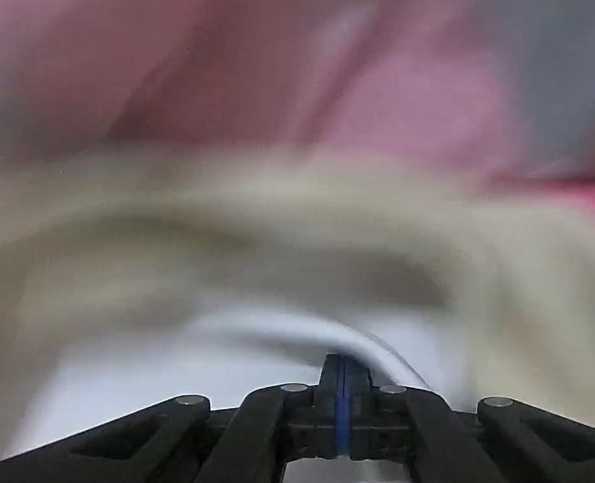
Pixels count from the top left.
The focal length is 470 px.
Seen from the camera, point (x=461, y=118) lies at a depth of 166mm.
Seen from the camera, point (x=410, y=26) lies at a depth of 157mm.
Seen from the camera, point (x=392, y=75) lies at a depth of 169mm.
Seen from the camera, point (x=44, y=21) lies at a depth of 139mm.
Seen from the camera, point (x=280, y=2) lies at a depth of 160mm.
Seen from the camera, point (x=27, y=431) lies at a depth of 142mm.
